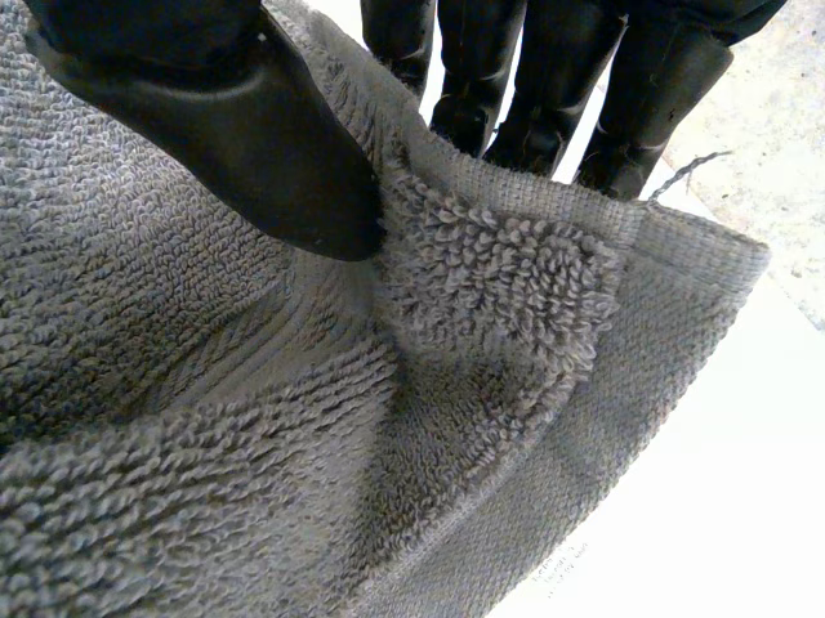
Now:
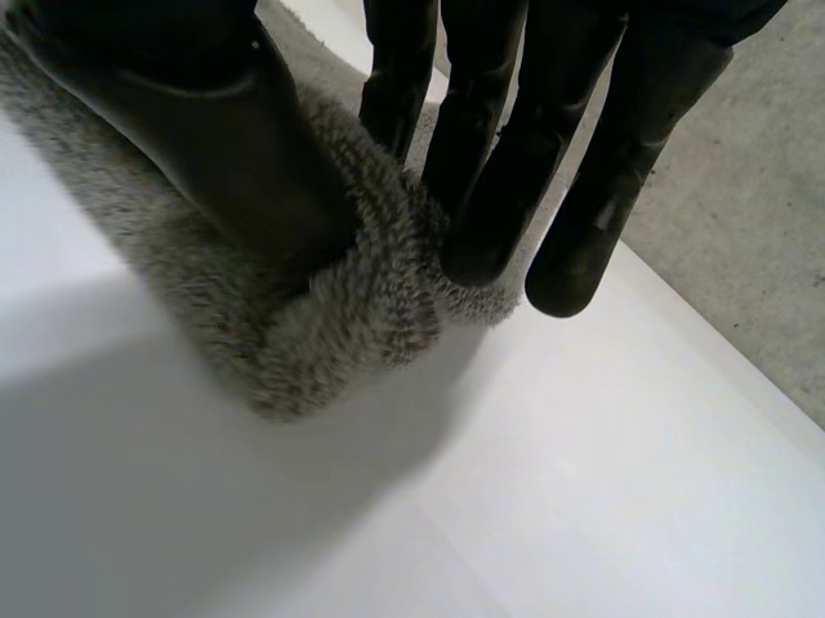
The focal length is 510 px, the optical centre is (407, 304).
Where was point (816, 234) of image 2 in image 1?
out of view
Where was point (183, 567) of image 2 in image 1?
out of view
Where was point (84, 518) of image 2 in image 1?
out of view
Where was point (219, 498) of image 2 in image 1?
out of view
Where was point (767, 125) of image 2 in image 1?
out of view
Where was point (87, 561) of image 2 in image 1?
out of view
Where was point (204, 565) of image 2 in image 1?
out of view
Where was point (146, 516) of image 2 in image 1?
out of view
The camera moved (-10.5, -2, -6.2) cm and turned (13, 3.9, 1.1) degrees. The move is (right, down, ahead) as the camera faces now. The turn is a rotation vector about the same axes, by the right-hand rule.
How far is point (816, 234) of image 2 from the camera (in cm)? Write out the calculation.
Match in image 1: out of view, so can't triangulate
Depth by eye ≈ 50.9 cm
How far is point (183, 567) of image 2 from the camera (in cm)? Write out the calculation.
Match in image 1: out of view, so can't triangulate
Depth by eye ≈ 18.9 cm
